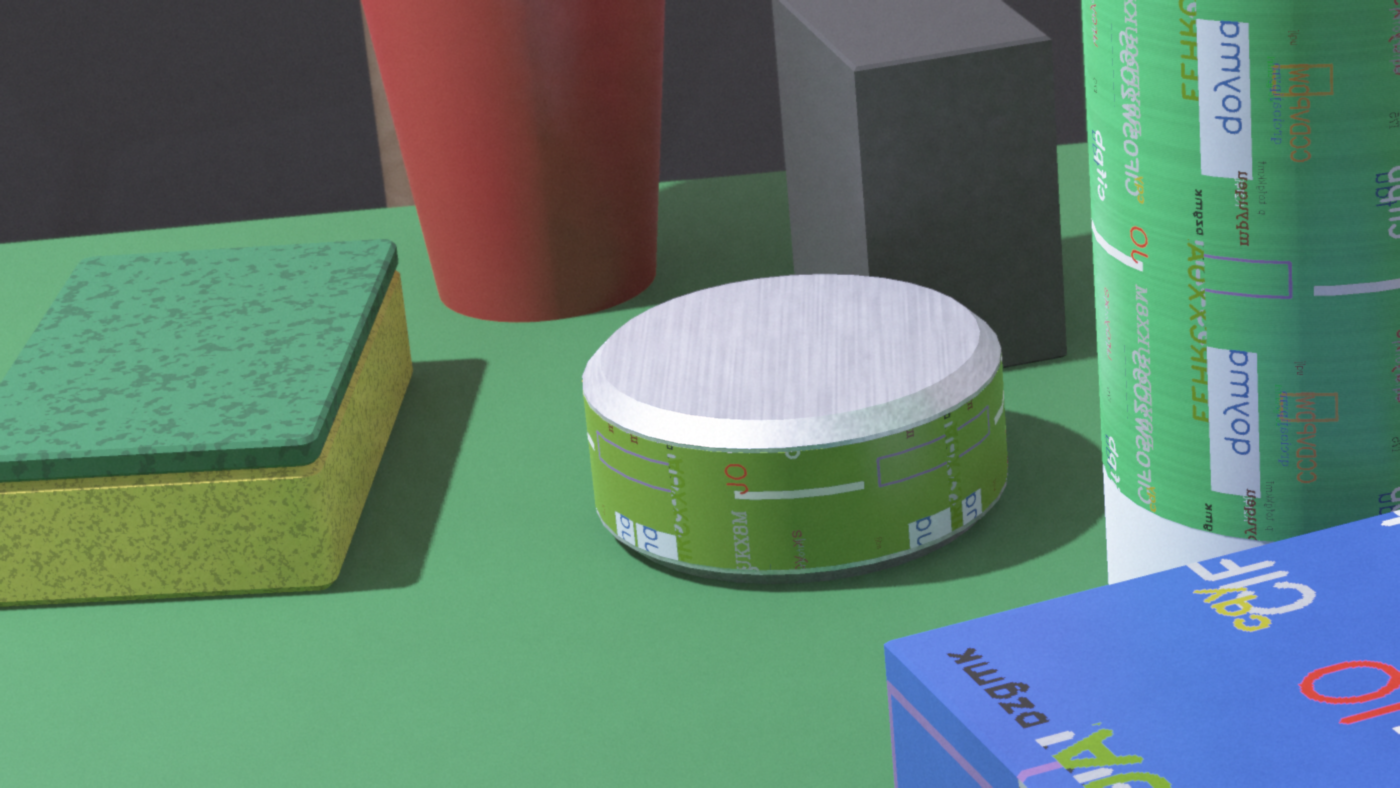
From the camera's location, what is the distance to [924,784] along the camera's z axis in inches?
20.55

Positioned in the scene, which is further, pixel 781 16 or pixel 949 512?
pixel 781 16

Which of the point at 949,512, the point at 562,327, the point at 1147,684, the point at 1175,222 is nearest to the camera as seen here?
the point at 1147,684

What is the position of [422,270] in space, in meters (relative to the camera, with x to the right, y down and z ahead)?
(-0.069, -0.031, 0.842)

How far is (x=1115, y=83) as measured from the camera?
0.56 m

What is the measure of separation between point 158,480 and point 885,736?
0.16 metres

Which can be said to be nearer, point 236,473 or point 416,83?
point 236,473

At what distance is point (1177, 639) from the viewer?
0.52 metres

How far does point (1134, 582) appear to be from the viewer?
0.54 meters

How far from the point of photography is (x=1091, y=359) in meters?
0.75

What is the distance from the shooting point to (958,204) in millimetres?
733

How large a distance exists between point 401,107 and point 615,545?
154 millimetres

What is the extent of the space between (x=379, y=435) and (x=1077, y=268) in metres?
0.18

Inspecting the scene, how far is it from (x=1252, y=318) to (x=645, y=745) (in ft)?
0.45

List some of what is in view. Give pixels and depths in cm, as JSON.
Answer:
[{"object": "box", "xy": [927, 156], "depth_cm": 72.7}, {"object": "can", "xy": [796, 428], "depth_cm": 64.6}]

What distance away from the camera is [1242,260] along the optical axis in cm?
55.1

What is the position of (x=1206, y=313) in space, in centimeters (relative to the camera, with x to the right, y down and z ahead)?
(8.4, -1.3, 55.8)

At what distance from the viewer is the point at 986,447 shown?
66.9cm
